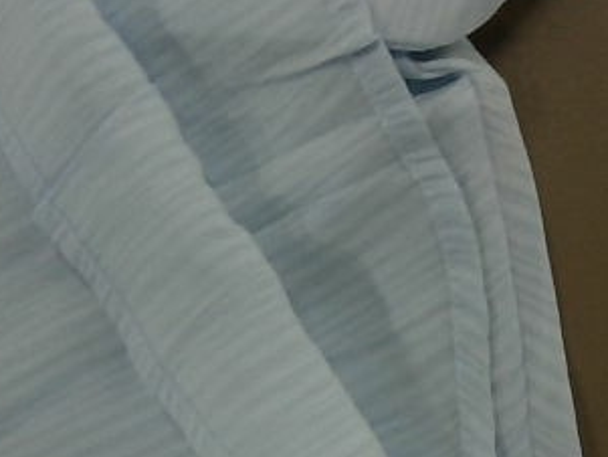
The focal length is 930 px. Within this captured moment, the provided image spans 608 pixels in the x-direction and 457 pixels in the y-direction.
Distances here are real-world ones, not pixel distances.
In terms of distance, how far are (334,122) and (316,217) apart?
2.5cm

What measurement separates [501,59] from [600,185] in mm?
41

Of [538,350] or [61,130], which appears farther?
[61,130]

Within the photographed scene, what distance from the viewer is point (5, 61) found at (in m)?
0.269

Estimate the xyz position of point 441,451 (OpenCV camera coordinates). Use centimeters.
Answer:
(3.4, 5.5, 23.1)

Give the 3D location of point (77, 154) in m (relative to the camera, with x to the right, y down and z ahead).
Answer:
(-0.061, -0.020, 0.259)

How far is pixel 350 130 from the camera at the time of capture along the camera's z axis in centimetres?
23.8

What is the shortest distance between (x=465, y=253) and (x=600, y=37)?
0.064 metres

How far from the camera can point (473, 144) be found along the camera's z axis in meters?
0.230

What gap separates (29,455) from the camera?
26.6cm

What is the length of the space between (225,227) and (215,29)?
5.6 centimetres

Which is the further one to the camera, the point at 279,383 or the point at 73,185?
the point at 73,185

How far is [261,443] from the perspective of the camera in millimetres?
237

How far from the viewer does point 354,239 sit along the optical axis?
0.239 meters

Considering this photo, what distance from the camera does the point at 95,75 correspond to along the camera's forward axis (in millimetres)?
257

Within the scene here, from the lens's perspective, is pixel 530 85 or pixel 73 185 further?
pixel 73 185

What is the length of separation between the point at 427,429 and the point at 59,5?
0.497ft

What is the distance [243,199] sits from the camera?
9.85 inches

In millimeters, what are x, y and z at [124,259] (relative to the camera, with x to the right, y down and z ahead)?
(-47, 8, 254)

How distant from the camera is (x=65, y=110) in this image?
0.260 metres

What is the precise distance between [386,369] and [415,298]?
1.9cm
